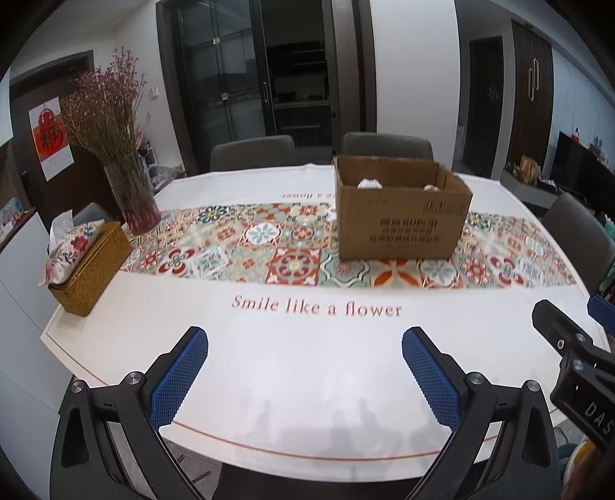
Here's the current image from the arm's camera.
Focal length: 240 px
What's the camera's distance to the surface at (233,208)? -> About 0.645 m.
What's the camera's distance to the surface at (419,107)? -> About 1.196 m.
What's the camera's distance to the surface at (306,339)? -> About 0.328 m.
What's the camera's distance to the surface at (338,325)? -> About 0.341 m.
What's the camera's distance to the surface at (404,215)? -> About 0.357 m.
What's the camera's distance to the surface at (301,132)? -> About 3.253 m.
